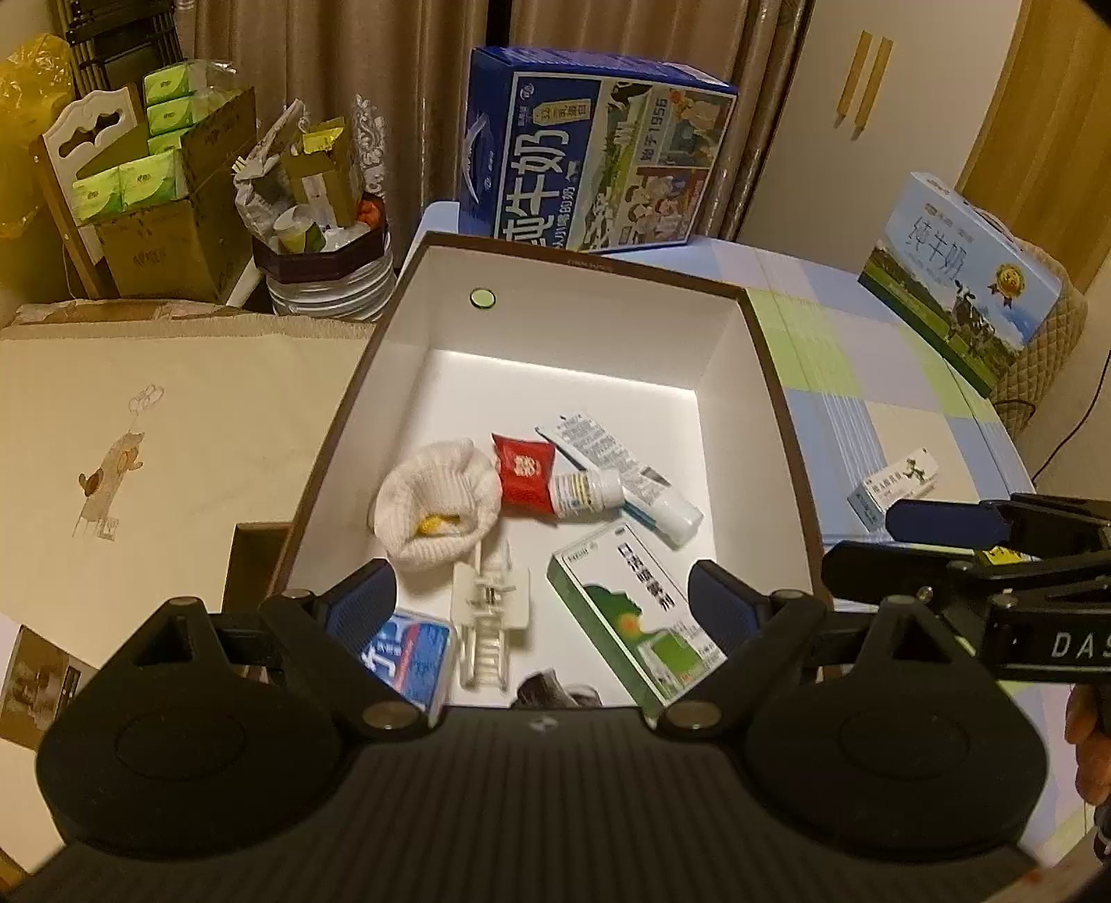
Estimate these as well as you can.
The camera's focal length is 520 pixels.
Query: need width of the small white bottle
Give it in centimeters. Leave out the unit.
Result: 2.7
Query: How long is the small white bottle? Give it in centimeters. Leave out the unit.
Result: 4.7
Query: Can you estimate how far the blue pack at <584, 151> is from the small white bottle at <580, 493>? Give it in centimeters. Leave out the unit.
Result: 33.3
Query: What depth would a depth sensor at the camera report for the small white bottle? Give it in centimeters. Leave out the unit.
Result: 32.9
